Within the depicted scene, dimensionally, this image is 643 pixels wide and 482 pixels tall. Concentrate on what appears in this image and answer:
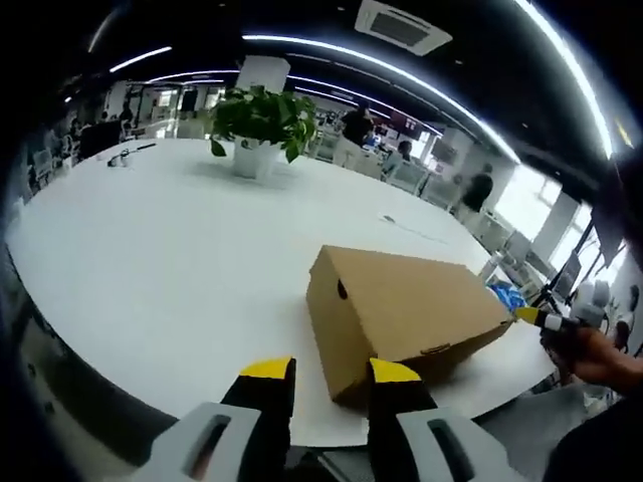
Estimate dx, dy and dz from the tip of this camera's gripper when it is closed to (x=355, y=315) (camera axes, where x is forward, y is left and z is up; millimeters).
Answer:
(48, -23, 4)

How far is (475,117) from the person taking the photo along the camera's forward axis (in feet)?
9.09

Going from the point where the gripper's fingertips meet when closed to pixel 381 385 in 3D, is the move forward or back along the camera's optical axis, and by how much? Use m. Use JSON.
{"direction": "back", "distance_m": 0.045}

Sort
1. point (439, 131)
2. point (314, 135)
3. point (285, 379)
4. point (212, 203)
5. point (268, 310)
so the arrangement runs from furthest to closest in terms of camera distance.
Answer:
point (439, 131) > point (314, 135) > point (212, 203) > point (268, 310) > point (285, 379)

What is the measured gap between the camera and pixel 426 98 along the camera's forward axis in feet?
11.15

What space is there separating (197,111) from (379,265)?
6.09 m

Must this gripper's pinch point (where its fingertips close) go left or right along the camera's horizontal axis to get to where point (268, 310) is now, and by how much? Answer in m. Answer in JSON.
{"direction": "left", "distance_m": 0.077}

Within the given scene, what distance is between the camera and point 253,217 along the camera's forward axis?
1.362 ft

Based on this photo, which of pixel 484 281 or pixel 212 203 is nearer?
pixel 212 203

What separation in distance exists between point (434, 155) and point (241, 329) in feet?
12.19

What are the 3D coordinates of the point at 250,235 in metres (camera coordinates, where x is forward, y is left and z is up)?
(0.366, 0.147, 0.046)

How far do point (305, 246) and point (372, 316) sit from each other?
0.25m

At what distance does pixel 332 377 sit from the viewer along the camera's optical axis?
19.3 cm

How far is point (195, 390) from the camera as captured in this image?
0.15 metres

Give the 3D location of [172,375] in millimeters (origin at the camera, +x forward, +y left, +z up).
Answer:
(145, 160, -116)

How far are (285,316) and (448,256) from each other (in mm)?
565

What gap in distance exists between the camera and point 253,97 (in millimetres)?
416

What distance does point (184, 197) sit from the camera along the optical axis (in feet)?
1.29

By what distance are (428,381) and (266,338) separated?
224mm

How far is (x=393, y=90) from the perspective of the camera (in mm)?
3745

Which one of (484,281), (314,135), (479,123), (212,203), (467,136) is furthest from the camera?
(467,136)

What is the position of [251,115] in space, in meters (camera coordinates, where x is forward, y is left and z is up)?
(0.423, 0.204, 0.372)

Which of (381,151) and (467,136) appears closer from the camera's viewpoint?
(381,151)

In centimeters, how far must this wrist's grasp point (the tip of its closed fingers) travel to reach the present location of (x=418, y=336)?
8.3

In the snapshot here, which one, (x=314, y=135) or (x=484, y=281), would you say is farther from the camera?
(x=314, y=135)

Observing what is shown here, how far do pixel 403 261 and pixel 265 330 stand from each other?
0.19 meters

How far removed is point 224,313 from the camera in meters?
0.23
